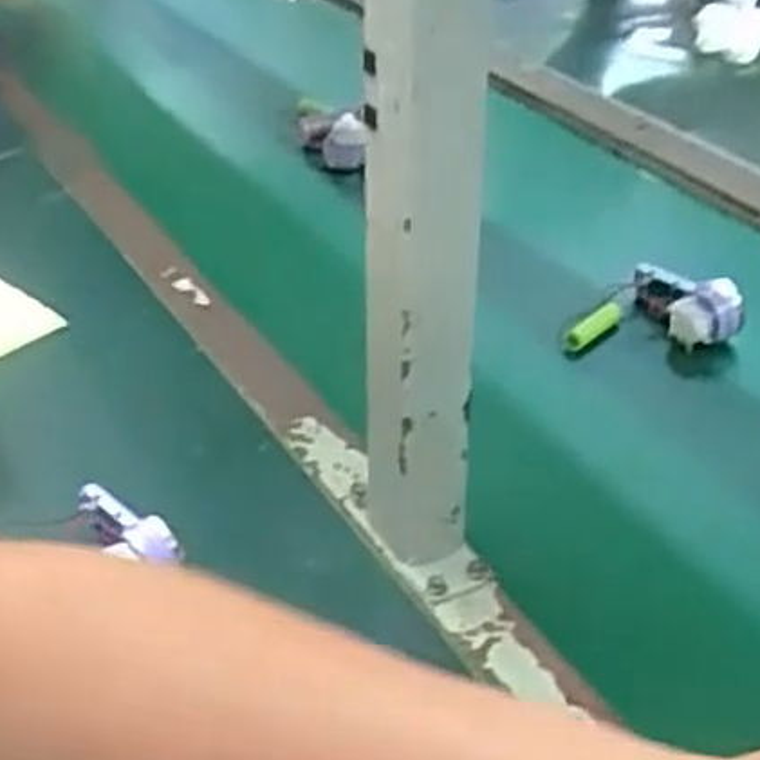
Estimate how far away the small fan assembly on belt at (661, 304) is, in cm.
83.9
